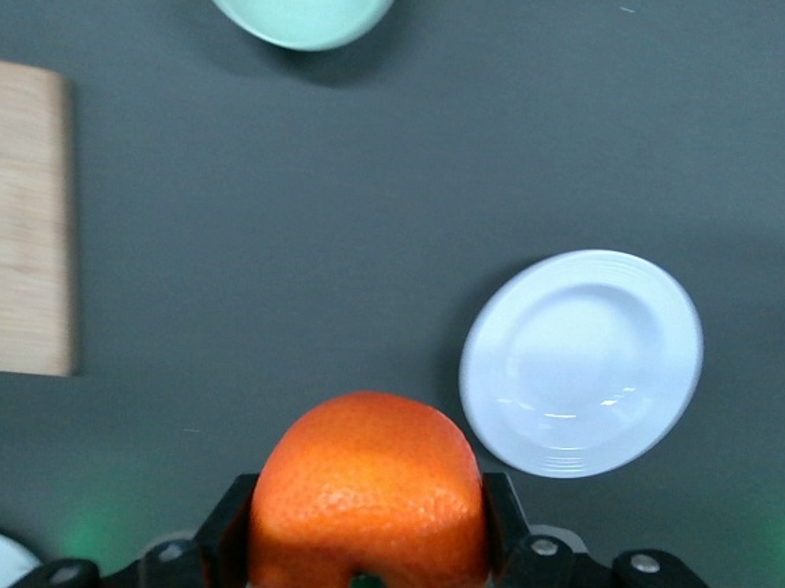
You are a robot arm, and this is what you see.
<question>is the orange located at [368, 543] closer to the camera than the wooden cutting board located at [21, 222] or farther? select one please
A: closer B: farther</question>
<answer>A</answer>
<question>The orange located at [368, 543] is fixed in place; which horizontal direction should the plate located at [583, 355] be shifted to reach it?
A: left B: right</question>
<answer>A</answer>
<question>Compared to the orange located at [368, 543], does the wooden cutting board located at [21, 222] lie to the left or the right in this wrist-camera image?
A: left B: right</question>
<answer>A</answer>
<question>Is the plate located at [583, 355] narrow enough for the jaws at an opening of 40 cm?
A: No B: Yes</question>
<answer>B</answer>
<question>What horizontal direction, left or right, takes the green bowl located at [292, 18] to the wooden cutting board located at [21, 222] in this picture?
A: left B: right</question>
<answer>A</answer>
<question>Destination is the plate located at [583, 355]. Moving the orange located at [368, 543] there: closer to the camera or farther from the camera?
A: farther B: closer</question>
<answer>A</answer>
